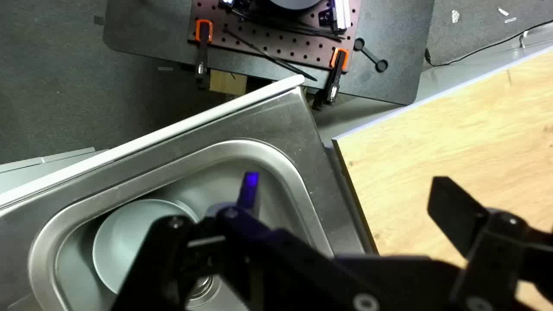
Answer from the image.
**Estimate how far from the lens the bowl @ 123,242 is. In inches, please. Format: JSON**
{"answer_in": 22.2}

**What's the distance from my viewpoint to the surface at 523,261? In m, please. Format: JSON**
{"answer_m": 0.086}

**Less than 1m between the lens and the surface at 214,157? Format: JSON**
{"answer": true}

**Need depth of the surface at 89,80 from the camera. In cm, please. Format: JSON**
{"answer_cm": 135.1}

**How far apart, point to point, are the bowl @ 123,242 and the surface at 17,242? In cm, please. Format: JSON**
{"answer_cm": 15.9}

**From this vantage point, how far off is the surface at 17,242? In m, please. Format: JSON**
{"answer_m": 0.432}

